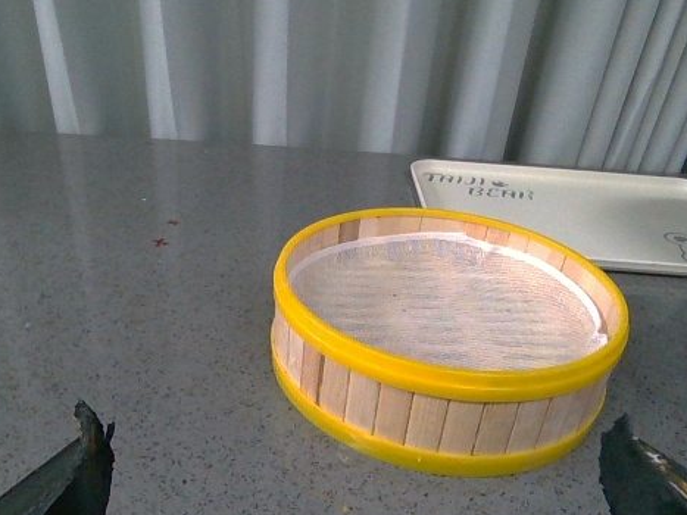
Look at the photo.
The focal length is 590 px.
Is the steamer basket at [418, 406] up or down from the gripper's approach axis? down
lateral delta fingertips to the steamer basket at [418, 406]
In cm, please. 5.2 cm to the right
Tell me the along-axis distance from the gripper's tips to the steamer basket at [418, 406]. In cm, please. 15.9 cm
